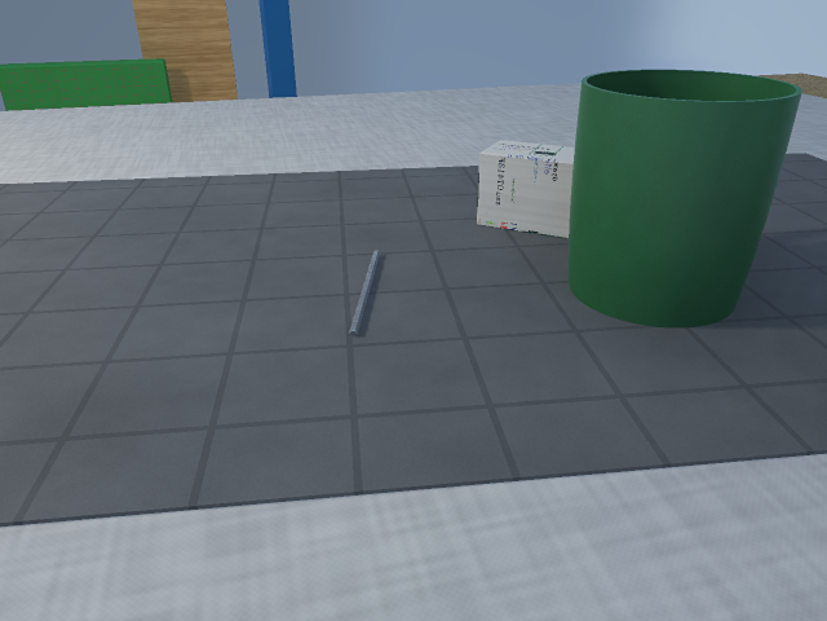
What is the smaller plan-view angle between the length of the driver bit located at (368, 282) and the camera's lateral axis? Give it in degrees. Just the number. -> 86
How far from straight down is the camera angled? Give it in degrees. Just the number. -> 62
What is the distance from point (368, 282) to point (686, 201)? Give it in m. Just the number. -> 0.134
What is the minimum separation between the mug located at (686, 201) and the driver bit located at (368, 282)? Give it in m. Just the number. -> 0.088
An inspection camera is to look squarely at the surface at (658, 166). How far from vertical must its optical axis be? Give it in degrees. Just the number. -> 90
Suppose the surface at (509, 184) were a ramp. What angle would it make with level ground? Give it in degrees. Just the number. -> 90
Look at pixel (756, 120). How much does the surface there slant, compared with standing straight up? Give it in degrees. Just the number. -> 0
